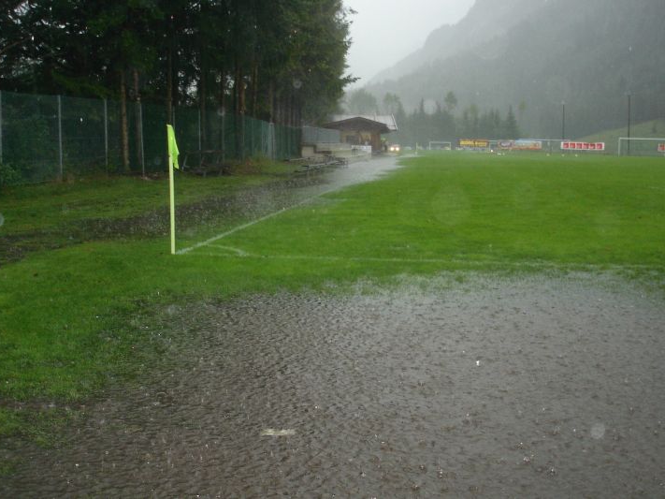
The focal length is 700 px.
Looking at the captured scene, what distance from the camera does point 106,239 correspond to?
37.8 feet

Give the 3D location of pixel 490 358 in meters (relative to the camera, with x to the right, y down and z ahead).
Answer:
(1.22, 0.84, 5.45)

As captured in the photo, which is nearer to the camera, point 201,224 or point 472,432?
point 472,432

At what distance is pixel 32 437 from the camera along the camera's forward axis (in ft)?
12.8

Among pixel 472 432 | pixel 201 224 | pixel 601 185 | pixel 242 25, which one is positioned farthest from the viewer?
pixel 242 25

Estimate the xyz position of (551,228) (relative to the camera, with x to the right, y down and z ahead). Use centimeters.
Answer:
(410, -39, 1320)

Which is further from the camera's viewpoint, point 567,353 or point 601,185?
point 601,185

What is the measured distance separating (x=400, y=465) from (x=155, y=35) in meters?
26.9

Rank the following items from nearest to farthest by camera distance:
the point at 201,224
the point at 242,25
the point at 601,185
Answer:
the point at 201,224 < the point at 601,185 < the point at 242,25

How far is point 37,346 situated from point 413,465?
3391 mm

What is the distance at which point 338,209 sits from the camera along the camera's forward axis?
16.6m

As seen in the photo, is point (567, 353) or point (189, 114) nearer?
point (567, 353)

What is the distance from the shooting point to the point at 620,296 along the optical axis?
25.1ft

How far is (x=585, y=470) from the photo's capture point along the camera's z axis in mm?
3596

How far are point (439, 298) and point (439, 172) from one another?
97.2 feet

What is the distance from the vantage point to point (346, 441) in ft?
12.8

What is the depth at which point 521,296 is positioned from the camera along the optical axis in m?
7.61

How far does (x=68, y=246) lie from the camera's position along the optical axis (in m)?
10.7

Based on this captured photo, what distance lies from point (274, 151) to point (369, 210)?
31.4 meters

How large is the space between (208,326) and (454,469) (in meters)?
3.25

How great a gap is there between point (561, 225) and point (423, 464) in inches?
435

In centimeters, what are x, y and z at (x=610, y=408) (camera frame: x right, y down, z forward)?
(174, 100, 444)

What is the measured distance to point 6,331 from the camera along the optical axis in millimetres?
6005
